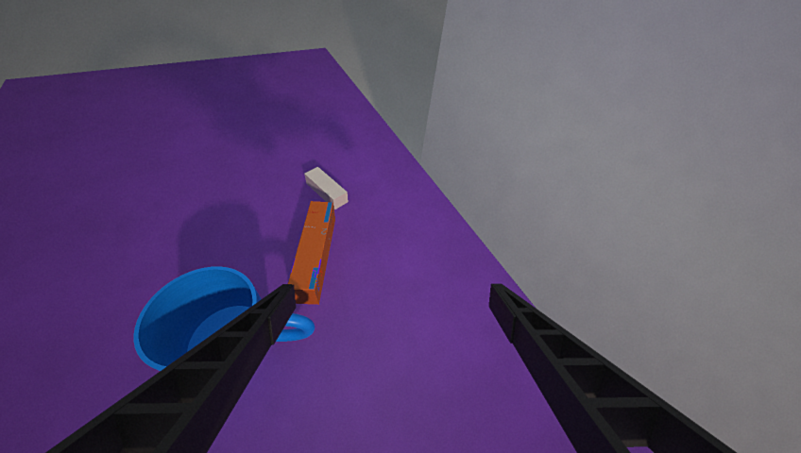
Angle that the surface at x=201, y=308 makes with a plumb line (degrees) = 7
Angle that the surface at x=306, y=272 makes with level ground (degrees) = 0
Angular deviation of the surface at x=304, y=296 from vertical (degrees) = 0
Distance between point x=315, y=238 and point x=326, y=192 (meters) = 0.08
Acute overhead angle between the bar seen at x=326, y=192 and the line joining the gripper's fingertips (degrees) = 46
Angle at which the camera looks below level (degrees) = 51
